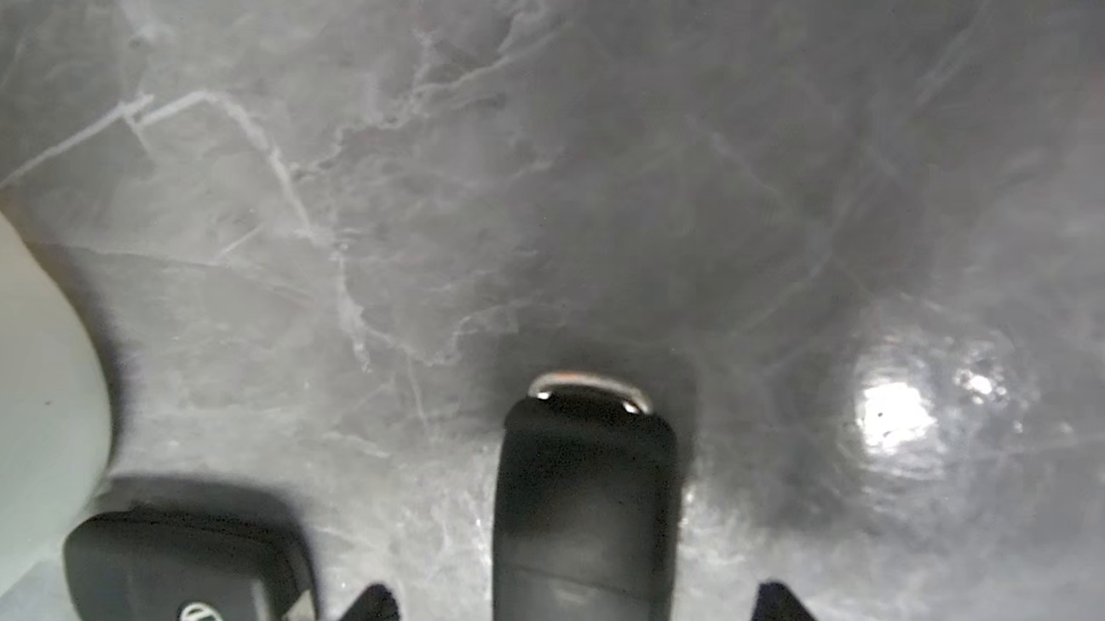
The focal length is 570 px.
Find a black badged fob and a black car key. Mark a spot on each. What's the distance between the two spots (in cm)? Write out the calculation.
Black badged fob: at (586, 503), depth ≈ 9.9 cm
Black car key: at (194, 595), depth ≈ 12.9 cm
Difference in the image plane ≈ 9.2 cm
Depth difference = 12.9 − 9.9 = 3.0 cm
Straight-line distance = √(difference in the image plane² + depth difference²) = √(9.2² + 3.0²) = 9.7 cm
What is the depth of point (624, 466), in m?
0.096
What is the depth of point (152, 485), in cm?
14.7
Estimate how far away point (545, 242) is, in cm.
10.6
